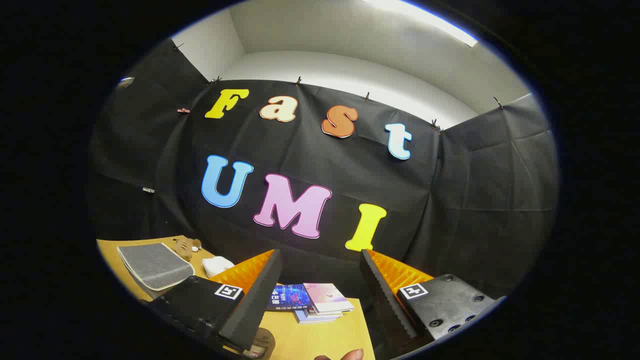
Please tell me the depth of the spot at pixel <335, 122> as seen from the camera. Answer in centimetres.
91.0
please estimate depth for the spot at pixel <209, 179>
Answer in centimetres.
83.1
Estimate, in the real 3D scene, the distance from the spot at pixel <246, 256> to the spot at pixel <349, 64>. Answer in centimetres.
189.1
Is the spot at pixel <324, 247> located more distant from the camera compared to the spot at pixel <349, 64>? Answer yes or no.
no
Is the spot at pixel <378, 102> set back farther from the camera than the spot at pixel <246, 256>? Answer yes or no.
yes
